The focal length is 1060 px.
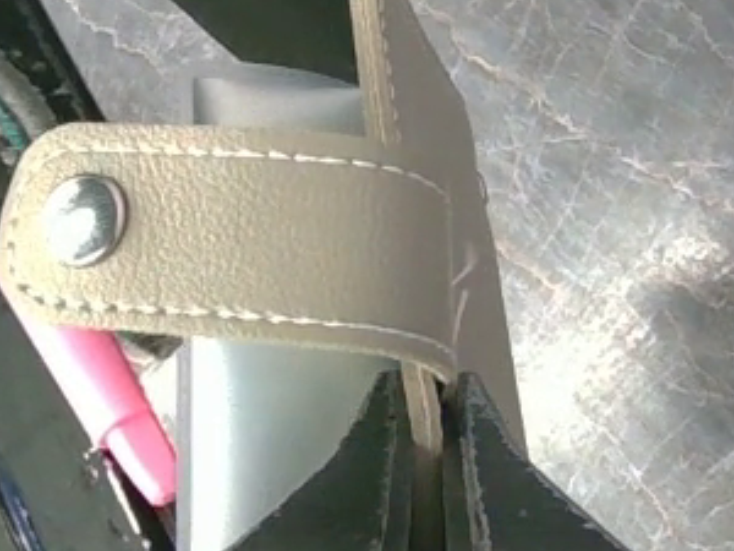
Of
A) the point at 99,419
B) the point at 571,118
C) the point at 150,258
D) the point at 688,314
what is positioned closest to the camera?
the point at 150,258

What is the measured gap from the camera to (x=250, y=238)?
0.11 metres

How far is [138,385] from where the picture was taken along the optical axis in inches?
18.19

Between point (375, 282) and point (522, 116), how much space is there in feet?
0.83

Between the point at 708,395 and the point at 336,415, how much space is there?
203mm

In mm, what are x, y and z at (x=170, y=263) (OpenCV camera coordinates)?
(-20, -1, 110)

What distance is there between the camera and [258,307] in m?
0.11

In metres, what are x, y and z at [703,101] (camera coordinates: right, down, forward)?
(0.104, -0.053, 0.317)

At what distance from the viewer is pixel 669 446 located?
0.32 metres

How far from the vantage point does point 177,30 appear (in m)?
0.46

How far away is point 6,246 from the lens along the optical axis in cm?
11.4

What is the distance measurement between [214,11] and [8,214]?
8.1 centimetres

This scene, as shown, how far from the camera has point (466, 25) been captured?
37.2 centimetres

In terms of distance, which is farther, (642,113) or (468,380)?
(642,113)

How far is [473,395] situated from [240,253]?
0.116ft

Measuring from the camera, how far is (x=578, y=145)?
0.34m

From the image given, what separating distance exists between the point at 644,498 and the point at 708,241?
0.266ft

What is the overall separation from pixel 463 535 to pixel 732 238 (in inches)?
9.61

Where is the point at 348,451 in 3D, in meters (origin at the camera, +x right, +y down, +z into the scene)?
(-0.002, 0.018, 0.110)

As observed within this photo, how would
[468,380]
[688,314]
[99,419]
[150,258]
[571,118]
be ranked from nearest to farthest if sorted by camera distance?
[150,258] → [468,380] → [688,314] → [571,118] → [99,419]

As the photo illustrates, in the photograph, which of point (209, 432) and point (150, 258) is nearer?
point (150, 258)

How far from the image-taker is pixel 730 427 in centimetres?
30.5
